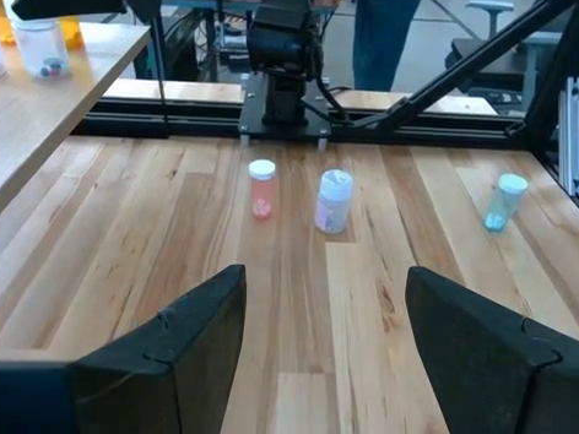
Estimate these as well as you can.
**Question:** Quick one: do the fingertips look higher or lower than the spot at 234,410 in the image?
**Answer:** In the image, the fingertips appear higher than the spot at 234,410.

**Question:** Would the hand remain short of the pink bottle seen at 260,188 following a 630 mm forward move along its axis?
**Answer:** Nope.

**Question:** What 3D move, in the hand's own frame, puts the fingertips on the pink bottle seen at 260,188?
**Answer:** It's 4.9 cm left, 5.5 cm down and 29.2 cm forward.

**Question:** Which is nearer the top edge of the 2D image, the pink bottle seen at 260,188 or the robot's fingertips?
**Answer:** The pink bottle seen at 260,188 is closer to the top edge than the robot's fingertips.

